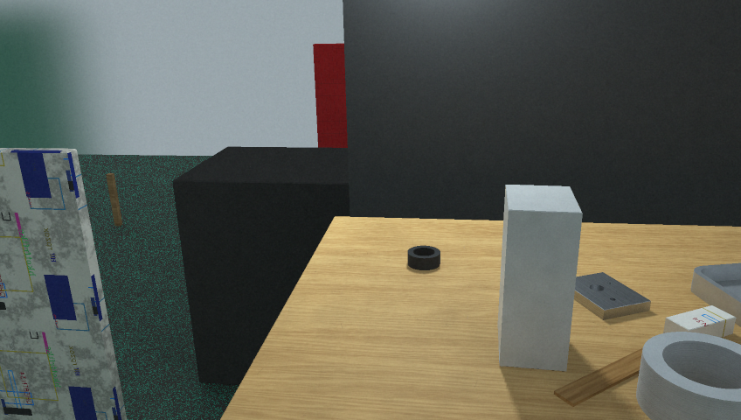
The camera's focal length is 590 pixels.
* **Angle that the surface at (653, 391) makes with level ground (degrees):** 90
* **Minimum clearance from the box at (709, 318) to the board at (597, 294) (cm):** 4.8
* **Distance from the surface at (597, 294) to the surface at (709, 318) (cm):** 12.4
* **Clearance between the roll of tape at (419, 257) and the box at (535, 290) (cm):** 16.9
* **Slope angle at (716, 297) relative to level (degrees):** 90
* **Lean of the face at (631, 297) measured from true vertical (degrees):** 90
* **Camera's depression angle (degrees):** 19
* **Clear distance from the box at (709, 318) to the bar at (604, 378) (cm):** 3.9
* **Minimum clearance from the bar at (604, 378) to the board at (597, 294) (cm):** 6.8
